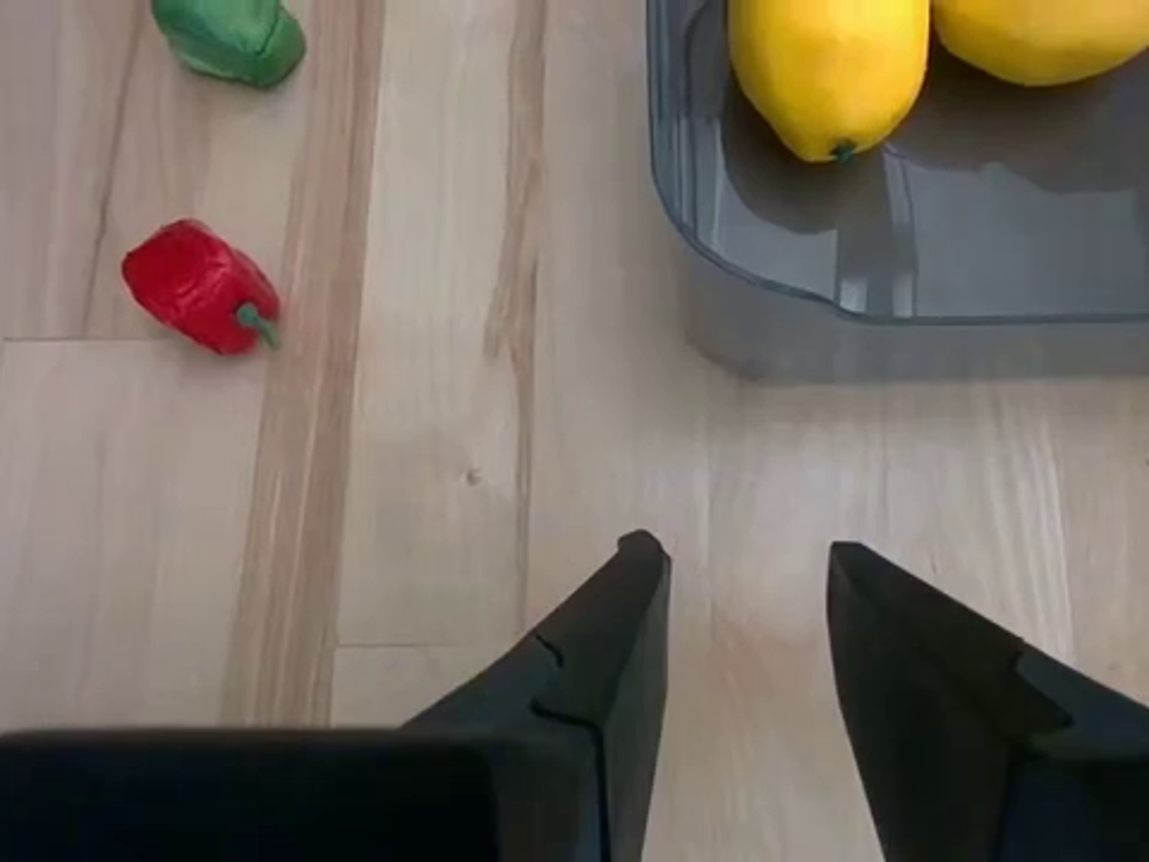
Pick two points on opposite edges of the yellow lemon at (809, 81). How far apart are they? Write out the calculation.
True span ≈ 4.4 cm
Edge pixels: (740, 81), (920, 81)
Apparent span = 920 - 740 = 180 px
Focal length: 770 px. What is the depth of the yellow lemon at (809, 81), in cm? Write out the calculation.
Distance from the camera = focal length * true span / apparent span = 770 * 4.4 / 180 = 18.8 cm
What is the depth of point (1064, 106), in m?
0.226
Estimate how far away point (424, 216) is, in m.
0.216
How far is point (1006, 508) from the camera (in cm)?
20.4
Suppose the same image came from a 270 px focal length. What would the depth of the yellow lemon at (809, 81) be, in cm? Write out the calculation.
Distance from the camera = focal length * true span / apparent span = 270 * 4.4 / 180 = 6.6 cm
